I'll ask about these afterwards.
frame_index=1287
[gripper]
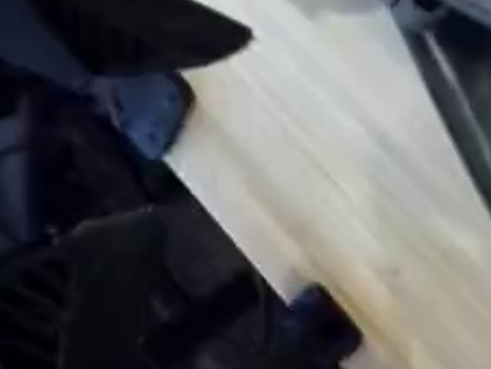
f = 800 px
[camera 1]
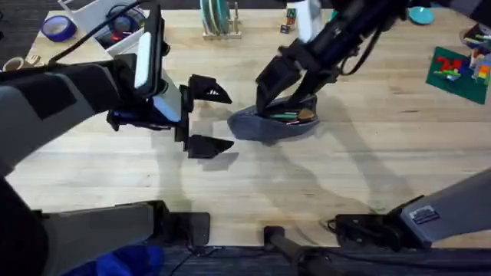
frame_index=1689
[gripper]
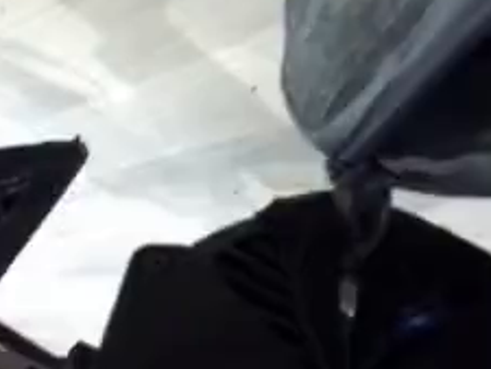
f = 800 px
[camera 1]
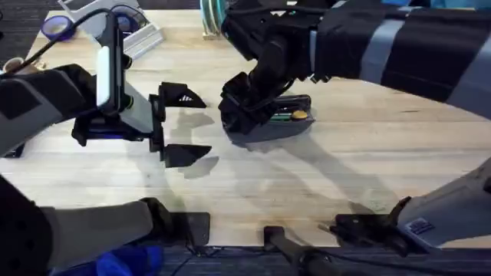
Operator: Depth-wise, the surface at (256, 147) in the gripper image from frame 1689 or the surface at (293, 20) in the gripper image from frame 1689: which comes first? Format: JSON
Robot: {"answer": "surface at (293, 20) in the gripper image from frame 1689"}
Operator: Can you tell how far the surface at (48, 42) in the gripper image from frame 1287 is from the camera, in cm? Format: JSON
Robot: {"answer_cm": 29.8}
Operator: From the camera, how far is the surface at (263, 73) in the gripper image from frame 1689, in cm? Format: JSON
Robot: {"answer_cm": 31.4}
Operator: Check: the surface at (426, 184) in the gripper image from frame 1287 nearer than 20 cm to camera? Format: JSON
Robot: {"answer": false}
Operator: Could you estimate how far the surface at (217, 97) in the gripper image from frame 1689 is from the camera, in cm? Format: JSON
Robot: {"answer_cm": 33.9}
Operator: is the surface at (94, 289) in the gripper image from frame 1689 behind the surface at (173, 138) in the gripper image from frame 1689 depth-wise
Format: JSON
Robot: {"answer": true}
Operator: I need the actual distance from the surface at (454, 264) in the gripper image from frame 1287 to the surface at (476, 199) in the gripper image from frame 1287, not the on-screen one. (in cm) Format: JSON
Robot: {"answer_cm": 4.3}
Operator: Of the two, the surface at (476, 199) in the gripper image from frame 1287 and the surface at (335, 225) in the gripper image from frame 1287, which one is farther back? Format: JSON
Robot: {"answer": "surface at (335, 225) in the gripper image from frame 1287"}
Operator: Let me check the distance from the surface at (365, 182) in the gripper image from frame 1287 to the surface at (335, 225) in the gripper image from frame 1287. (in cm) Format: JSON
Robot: {"answer_cm": 4.1}
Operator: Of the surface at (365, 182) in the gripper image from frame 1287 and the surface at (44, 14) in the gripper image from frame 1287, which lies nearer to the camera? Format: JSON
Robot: {"answer": "surface at (44, 14) in the gripper image from frame 1287"}
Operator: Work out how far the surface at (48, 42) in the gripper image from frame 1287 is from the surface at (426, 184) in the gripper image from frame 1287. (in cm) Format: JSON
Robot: {"answer_cm": 18.6}
